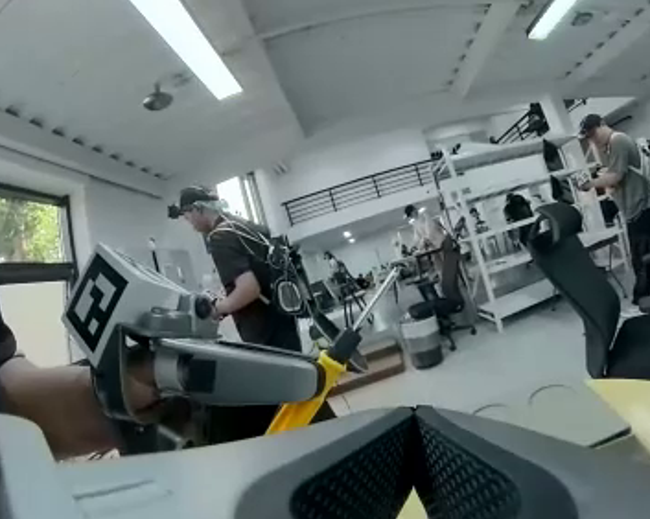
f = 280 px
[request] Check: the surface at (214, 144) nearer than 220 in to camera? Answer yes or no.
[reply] Yes
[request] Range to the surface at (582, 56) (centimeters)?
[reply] 216
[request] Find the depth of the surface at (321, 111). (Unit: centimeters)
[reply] 308
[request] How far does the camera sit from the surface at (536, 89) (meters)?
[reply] 2.77
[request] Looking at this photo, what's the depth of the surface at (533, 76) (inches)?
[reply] 106
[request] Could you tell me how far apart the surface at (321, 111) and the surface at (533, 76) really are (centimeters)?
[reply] 288
